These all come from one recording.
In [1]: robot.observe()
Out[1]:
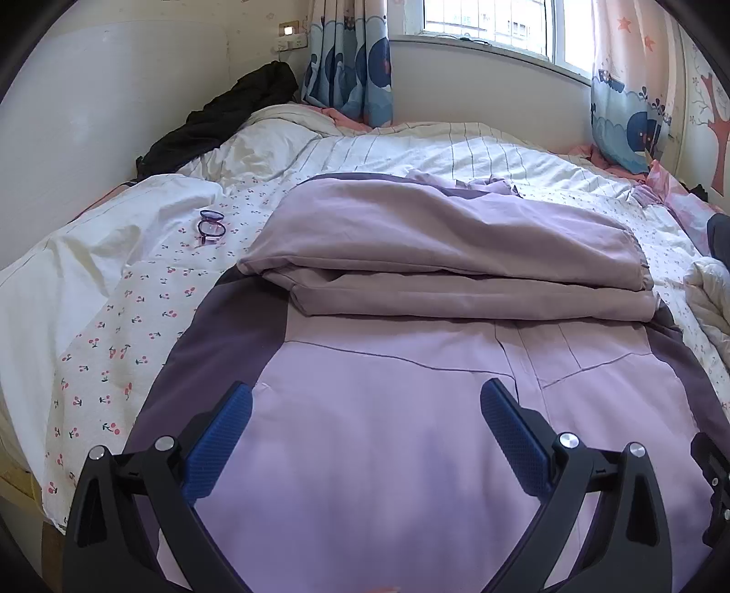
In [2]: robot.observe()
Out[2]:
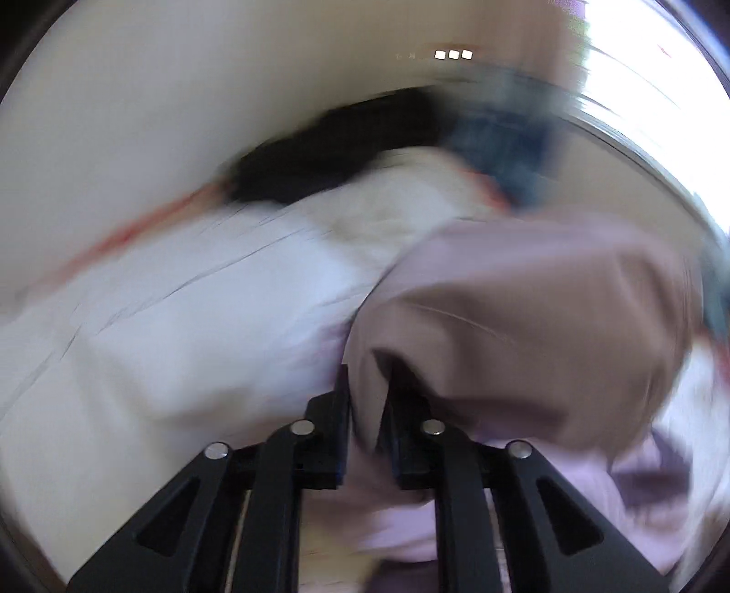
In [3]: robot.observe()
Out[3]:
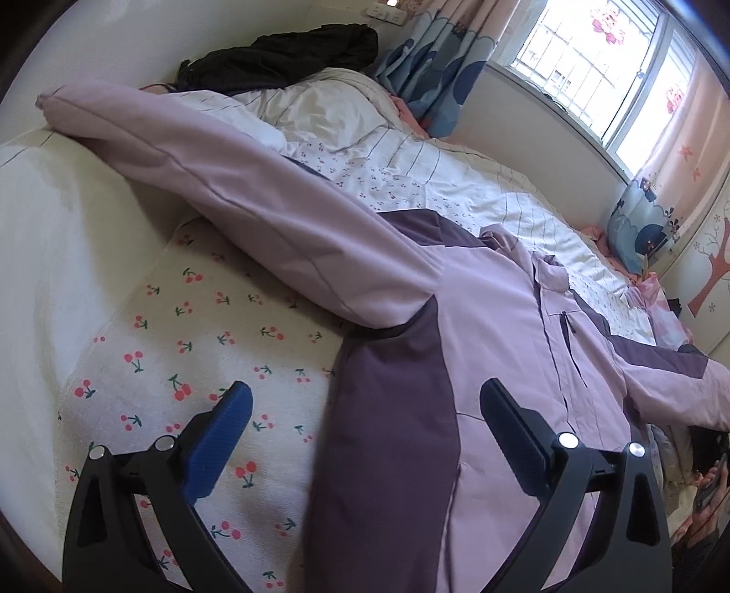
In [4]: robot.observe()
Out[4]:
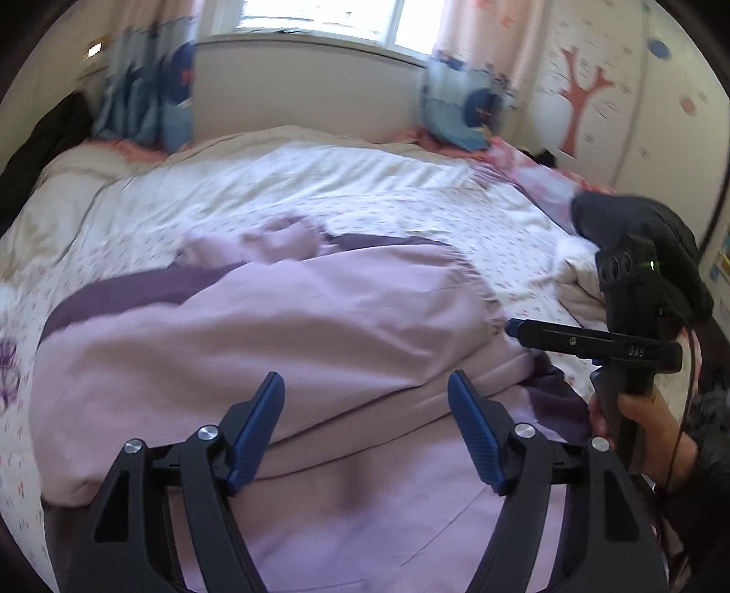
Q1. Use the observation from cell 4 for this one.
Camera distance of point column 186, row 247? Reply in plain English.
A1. Roughly 11.3 inches from the viewpoint.

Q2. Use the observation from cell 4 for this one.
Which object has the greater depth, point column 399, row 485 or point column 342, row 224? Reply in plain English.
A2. It's point column 342, row 224.

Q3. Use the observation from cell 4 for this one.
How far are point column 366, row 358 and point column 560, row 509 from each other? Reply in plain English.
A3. ~7.9 inches

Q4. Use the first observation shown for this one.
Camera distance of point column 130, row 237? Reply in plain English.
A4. The camera is 12.3 inches from point column 130, row 237.

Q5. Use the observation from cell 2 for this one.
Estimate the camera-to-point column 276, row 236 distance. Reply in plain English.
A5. About 15.3 inches.

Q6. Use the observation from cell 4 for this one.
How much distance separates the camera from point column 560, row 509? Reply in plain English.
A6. Estimated at 5.4 inches.

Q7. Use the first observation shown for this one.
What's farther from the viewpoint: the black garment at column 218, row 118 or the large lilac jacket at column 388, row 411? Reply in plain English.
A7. I'd go with the black garment.

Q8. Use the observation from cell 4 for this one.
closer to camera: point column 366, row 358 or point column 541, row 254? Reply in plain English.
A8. Point column 366, row 358 is nearer.

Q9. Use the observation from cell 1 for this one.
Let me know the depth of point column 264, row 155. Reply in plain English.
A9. Roughly 24.2 inches from the viewpoint.

